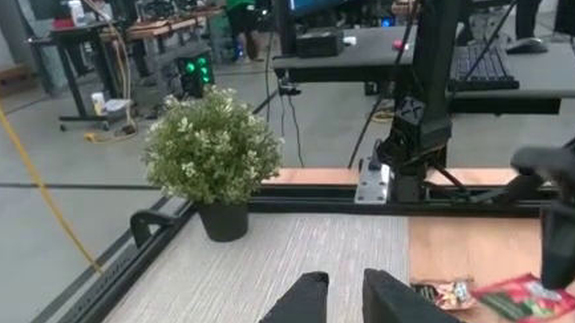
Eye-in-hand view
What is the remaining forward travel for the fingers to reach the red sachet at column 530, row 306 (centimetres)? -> Approx. 30.7 cm
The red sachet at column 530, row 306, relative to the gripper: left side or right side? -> Right
